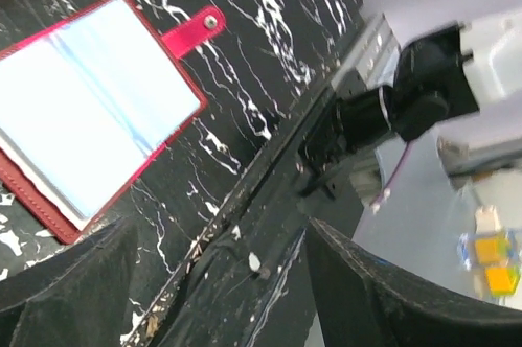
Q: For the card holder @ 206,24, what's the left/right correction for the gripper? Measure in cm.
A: left 1.4 cm
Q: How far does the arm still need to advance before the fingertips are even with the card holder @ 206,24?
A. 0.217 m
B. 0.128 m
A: A
